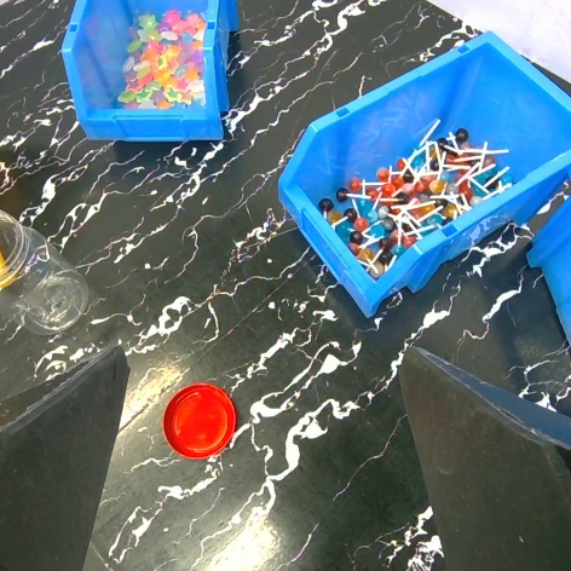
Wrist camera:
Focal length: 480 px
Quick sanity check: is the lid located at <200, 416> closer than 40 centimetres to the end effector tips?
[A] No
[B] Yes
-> [B]
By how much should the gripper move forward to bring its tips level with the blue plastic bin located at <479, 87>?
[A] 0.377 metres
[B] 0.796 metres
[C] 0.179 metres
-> [A]
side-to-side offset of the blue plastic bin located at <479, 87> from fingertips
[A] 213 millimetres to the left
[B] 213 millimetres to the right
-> [B]
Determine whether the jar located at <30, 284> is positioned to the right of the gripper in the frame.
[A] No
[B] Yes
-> [A]
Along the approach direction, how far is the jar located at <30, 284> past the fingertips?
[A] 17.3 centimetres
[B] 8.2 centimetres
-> [A]
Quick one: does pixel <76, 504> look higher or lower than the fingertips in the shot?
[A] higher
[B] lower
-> [B]
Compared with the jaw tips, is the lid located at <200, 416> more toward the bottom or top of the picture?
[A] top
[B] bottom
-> [B]
